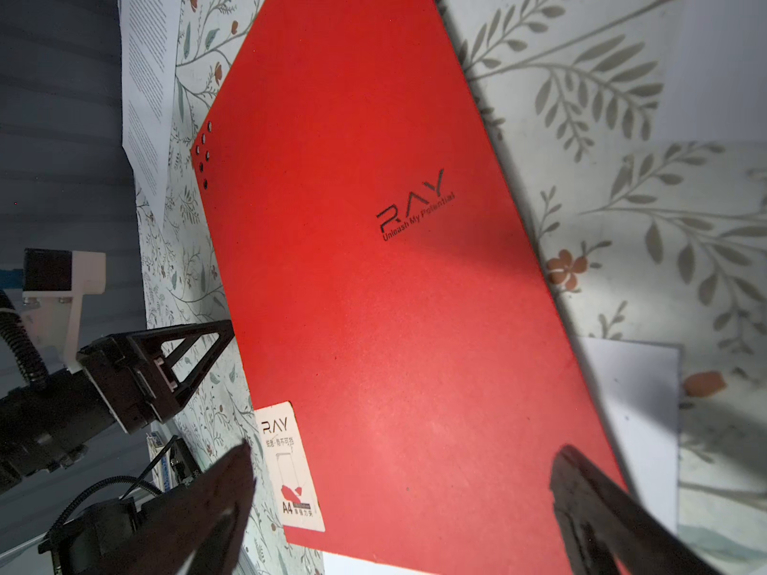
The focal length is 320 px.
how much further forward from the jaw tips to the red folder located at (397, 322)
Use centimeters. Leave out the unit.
7

